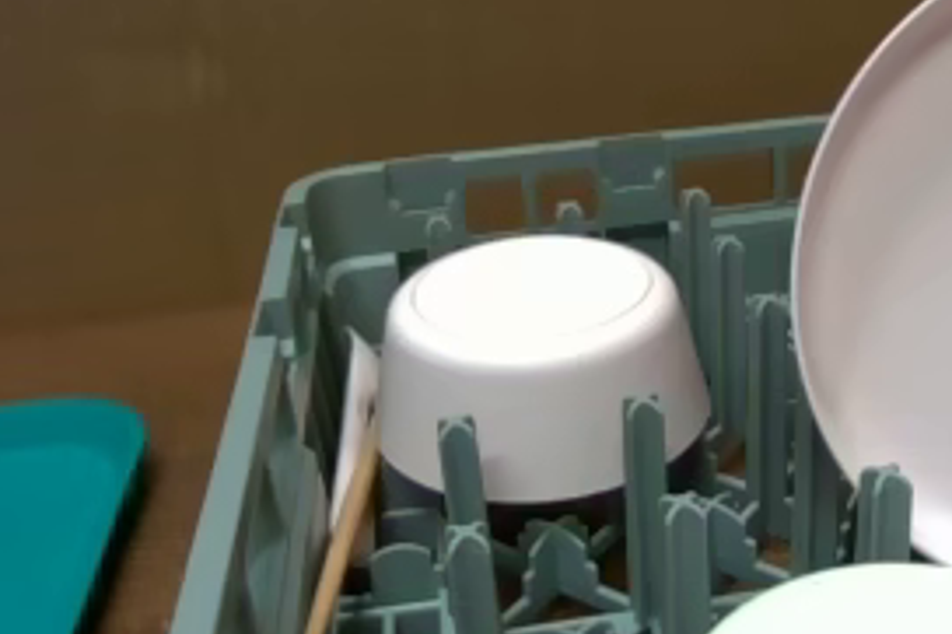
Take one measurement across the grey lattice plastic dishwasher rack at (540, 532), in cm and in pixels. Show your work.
Real size: about 17.0 cm
Opposite edges: (197, 532), (904, 532)
Apparent size = 904 - 197 = 707 px
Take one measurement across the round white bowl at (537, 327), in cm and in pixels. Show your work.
Real size: about 10.2 cm
Opposite edges: (383, 369), (698, 369)
Apparent size = 698 - 383 = 315 px
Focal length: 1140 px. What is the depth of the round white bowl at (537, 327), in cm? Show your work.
Distance from the camera = focal length * real size / apparent size = 1140 * 10.2 / 315 = 36.9 cm
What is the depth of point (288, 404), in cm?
34.5
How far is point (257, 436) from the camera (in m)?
0.296
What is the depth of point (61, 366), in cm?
56.9
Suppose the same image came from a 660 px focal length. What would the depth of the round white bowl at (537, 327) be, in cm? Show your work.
Distance from the camera = focal length * real size / apparent size = 660 * 10.2 / 315 = 21.4 cm
